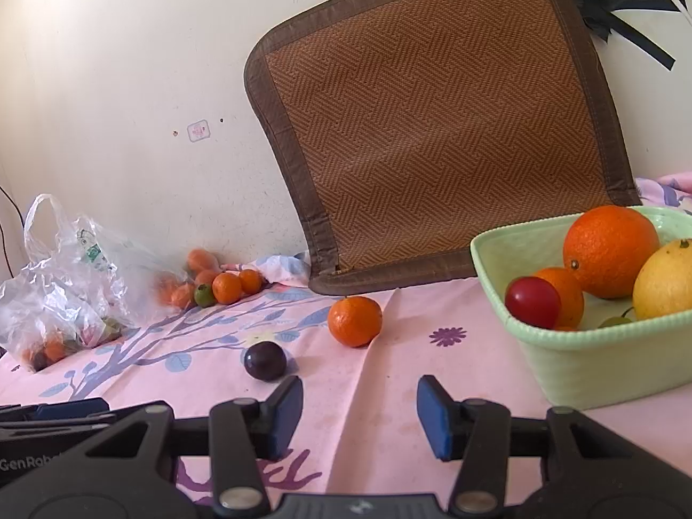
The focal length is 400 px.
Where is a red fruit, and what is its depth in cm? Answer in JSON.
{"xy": [531, 298], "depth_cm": 18.2}
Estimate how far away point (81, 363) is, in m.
0.379
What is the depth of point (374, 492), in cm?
15.7
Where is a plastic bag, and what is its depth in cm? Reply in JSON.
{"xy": [89, 288], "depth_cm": 45.6}
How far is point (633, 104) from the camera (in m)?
0.336
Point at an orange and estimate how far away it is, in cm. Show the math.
Position in the image: (354, 317)
Opposite edges: (327, 321), (381, 321)
Span in the image = 381 - 327 = 54 px
True span ≈ 3.8 cm
Distance = focal length * true span / span in the image = 400 * 3.8 / 54 = 28.1 cm
